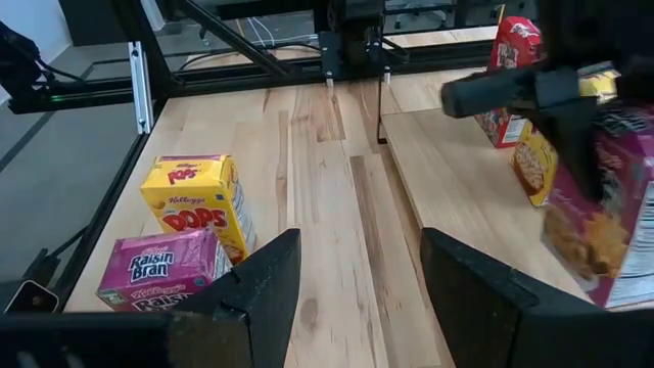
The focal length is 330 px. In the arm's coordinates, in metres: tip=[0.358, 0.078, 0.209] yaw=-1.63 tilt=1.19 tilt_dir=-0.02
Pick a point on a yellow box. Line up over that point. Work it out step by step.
Yellow box: pixel (532, 163)
Where the gripper would land: below the image
Gap right in the image ≈ 0.178 m
Gap up in the image ≈ 0.192 m
Image right, in the arm's axes = (cos(yaw), sin(yaw)) = (cos(-1.63), sin(-1.63)) = (-0.059, -0.998)
Image up, in the arm's axes = (-sin(yaw), cos(yaw)) = (0.998, -0.059)
Move = gap right · image right + gap up · image up = 0.178 · (-0.059, -0.998) + 0.192 · (0.998, -0.059) = (0.181, -0.189) m
Goal = tip + move = (0.358, 0.078) + (0.181, -0.189) = (0.539, -0.111) m
Distance to move = √(0.181² + (-0.189)²) = 0.262 m
Lined up to begin with (within 0.02 m)? 0.262 ≥ 0.02, so no
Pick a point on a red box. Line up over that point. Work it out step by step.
Red box: pixel (515, 50)
Where the gripper would land: below the image
Gap right in the image ≈ 0.172 m
Gap up in the image ≈ 0.279 m
Image right, in the arm's axes = (cos(yaw), sin(yaw)) = (cos(-1.63), sin(-1.63)) = (-0.059, -0.998)
Image up, in the arm's axes = (-sin(yaw), cos(yaw)) = (0.998, -0.059)
Move = gap right · image right + gap up · image up = 0.172 · (-0.059, -0.998) + 0.279 · (0.998, -0.059) = (0.268, -0.188) m
Goal = tip + move = (0.358, 0.078) + (0.268, -0.188) = (0.626, -0.110) m
Distance to move = √(0.268² + (-0.188)²) = 0.327 m
Lined up to begin with (within 0.02 m)? 0.327 ≥ 0.02, so no
